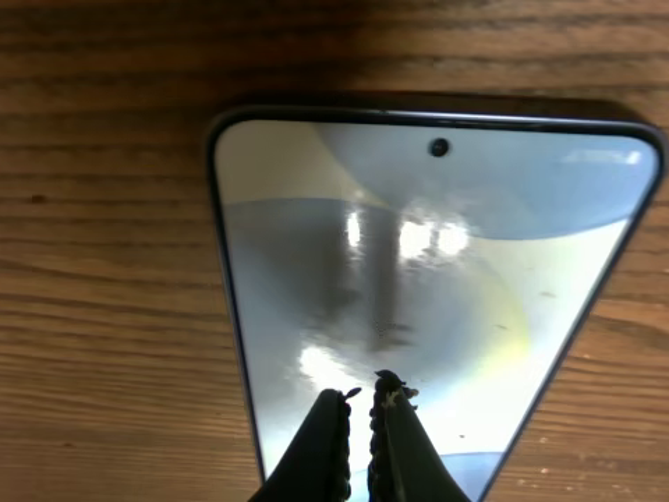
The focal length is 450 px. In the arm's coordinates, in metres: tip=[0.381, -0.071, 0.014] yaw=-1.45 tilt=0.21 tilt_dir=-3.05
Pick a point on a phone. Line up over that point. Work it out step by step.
Phone: pixel (429, 215)
Where the gripper would land: (342, 353)
Offset right in the image ≈ 0.016 m
Offset up in the image ≈ 0.040 m
Image right, in the arm's axes = (cos(yaw), sin(yaw)) = (cos(-1.45), sin(-1.45)) = (0.121, -0.993)
Image up, in the arm's axes = (-sin(yaw), cos(yaw)) = (0.993, 0.121)
Move = offset right * image right + offset up * image up = 0.016 * (0.121, -0.993) + 0.040 * (0.993, 0.121) = (0.042, -0.011) m
New position = tip + move = (0.381, -0.071) + (0.042, -0.011) = (0.423, -0.082) m
Length of the move = sqrt(0.042^2 + (-0.011)^2) = 0.043 m
Lined up to begin with (within 0.02 m)? 0.043 >= 0.02, so no
